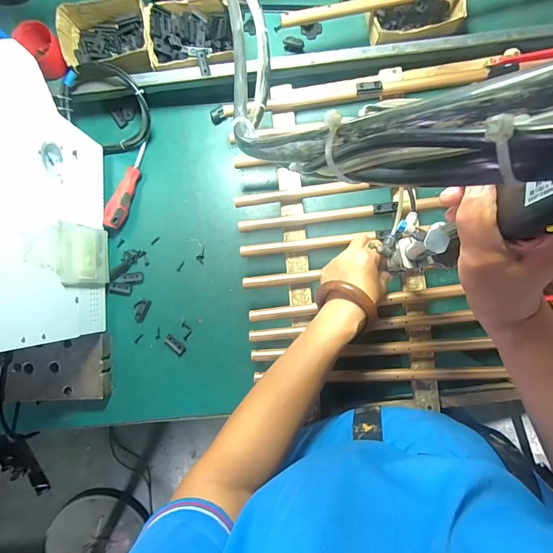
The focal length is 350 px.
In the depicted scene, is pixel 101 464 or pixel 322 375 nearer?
pixel 322 375

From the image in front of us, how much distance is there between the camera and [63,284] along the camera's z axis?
462 mm

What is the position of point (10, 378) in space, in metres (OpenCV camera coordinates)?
(-0.424, 0.164, 0.559)

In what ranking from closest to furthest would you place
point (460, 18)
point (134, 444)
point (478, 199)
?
point (478, 199), point (460, 18), point (134, 444)

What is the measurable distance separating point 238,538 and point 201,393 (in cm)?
34.1

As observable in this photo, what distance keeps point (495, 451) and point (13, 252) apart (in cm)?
55.9

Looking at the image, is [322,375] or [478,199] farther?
[322,375]

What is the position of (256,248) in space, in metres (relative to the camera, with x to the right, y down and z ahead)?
(-0.029, -0.039, 0.504)

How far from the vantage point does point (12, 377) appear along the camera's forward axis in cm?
56.0

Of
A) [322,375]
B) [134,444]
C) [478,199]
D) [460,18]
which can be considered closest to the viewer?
[478,199]

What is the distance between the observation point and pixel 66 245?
18.42 inches

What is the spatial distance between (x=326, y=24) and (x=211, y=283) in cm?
46.0

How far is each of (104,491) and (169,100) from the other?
5.414 ft

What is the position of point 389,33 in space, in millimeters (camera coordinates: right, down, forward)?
(167, -359, 519)

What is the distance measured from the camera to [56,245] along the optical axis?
17.75 inches

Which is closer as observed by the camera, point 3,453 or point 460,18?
point 460,18

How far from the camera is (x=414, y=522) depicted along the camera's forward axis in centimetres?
21.9

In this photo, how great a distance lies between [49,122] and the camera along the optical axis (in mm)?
452

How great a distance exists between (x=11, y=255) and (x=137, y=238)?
0.210 m

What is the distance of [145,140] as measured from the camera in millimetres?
578

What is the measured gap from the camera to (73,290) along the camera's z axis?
18.95 inches

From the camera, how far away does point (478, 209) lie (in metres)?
0.212

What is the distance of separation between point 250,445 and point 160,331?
0.297 m
